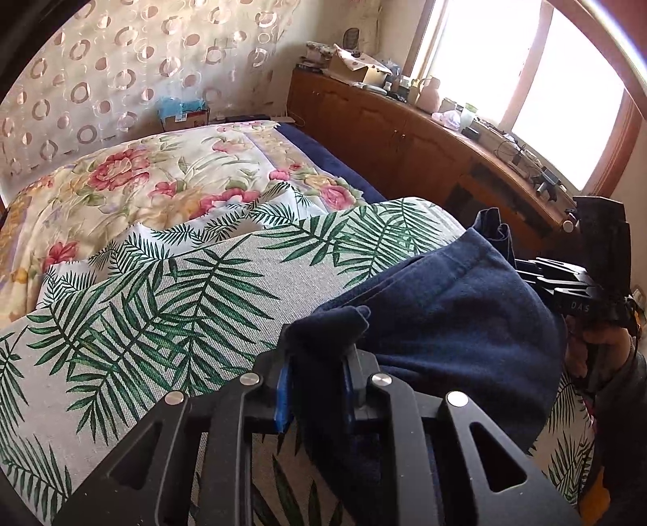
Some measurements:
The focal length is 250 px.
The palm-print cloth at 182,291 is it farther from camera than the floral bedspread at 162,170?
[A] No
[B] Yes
[A]
